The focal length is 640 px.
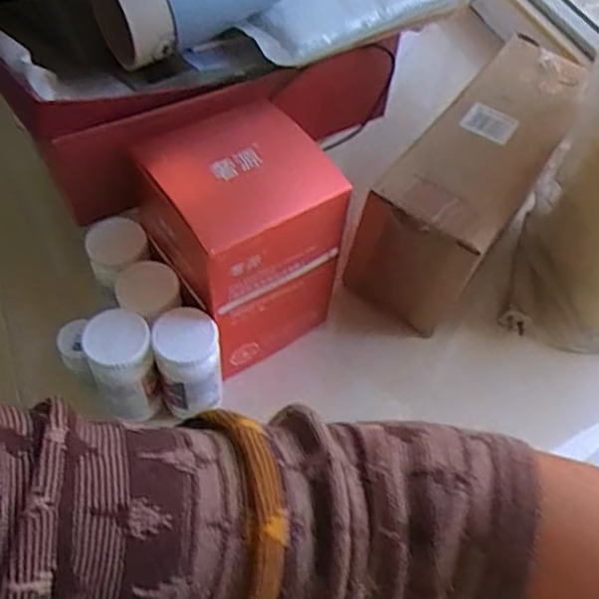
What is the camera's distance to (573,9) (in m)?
0.997

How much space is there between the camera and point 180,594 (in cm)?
19.8

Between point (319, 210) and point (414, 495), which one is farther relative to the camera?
point (319, 210)

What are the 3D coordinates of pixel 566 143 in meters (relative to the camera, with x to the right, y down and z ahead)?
(0.258, -0.150, 0.615)

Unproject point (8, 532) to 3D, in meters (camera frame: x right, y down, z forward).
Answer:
(-0.083, 0.067, 0.182)

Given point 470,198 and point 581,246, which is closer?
point 470,198

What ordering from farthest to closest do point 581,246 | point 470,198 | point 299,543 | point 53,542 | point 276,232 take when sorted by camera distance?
point 581,246, point 470,198, point 276,232, point 299,543, point 53,542

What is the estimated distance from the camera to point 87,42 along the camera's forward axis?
48.0 cm

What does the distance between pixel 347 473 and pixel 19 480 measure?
106 millimetres

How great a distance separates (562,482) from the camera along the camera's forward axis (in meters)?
0.223

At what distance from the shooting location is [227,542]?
7.97 inches

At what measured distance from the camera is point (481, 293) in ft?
2.454

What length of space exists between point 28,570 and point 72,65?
420 millimetres

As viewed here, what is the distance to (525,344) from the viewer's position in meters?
0.627

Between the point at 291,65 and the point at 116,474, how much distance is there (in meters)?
0.392

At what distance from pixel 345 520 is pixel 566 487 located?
0.079 metres

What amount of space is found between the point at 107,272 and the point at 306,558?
367mm

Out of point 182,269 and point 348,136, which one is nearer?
point 182,269

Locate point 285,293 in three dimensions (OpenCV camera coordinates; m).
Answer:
(-0.012, -0.005, 0.519)

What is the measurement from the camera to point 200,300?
490 millimetres

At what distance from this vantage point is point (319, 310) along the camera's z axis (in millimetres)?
592

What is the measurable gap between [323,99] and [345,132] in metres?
0.062

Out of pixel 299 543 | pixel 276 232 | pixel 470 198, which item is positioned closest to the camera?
pixel 299 543
